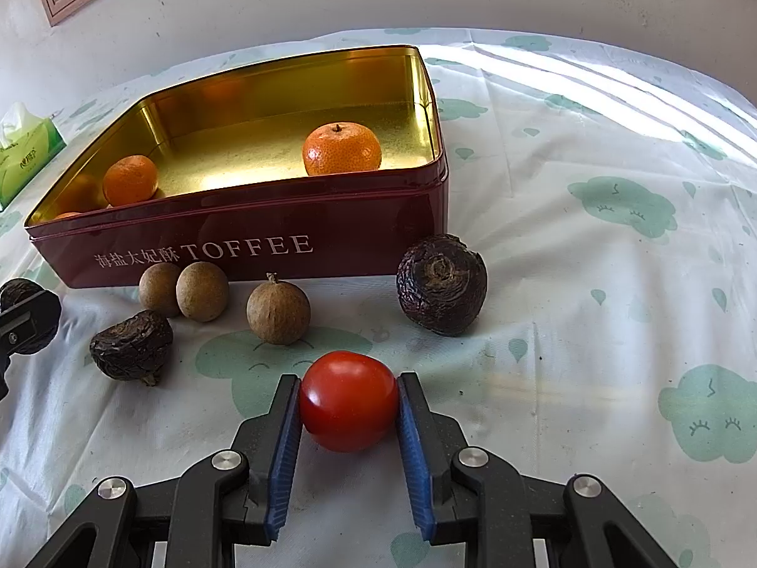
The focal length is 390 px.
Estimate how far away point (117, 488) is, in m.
0.064
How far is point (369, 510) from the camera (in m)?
0.105
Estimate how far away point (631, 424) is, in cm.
10.2
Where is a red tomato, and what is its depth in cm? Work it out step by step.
Location: (348, 398)
Endpoints: (299, 401), (398, 401)
Apparent size = 398 - 299 = 99 px
Real size ≈ 2.9 cm
Distance = focal length · real size / apparent size = 390 · 2.9 / 99 = 11.4 cm
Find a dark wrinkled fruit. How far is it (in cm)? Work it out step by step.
Location: (438, 279)
Endpoints: (400, 262), (482, 303)
Apparent size = √((482 - 400)² + (303 - 262)²) = 92 px
Real size ≈ 3.4 cm
Distance = focal length · real size / apparent size = 390 · 3.4 / 92 = 14.4 cm
